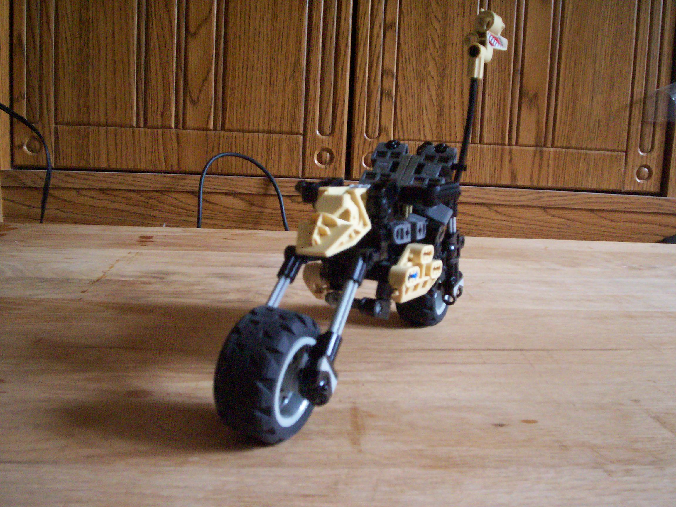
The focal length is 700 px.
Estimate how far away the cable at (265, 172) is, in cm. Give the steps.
Edges: (197, 193), (281, 194)
Real span ≈ 11.6 cm
Apparent span = sqrt((281 - 197)^2 + (194 - 193)^2) = 84 px
Distance = focal length * real span / apparent span = 700 * 11.6 / 84 = 96.7 cm
